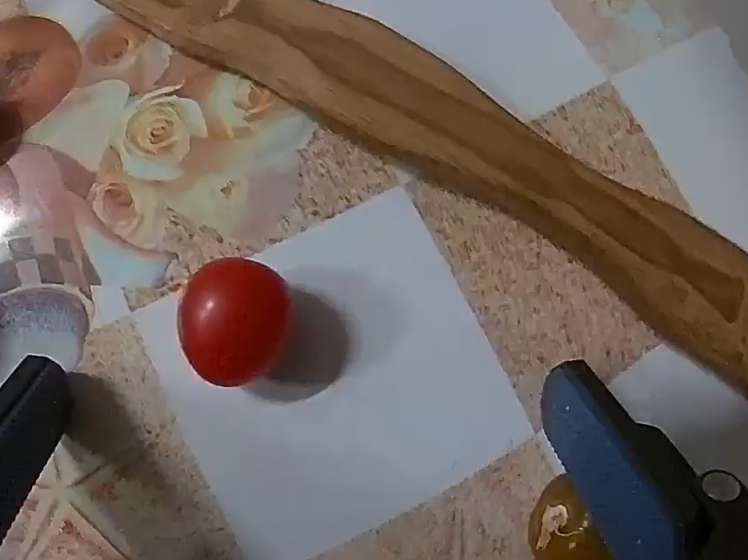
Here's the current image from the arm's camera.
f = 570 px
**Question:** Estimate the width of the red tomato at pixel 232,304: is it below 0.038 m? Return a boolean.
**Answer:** True

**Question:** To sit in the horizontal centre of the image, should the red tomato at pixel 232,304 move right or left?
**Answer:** Right.

